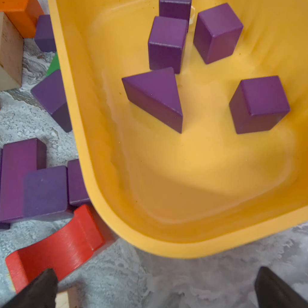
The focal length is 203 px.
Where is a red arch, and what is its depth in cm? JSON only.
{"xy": [57, 252], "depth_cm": 14.0}
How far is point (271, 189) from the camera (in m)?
0.153
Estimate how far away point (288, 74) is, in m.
0.156
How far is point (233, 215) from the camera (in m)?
0.141
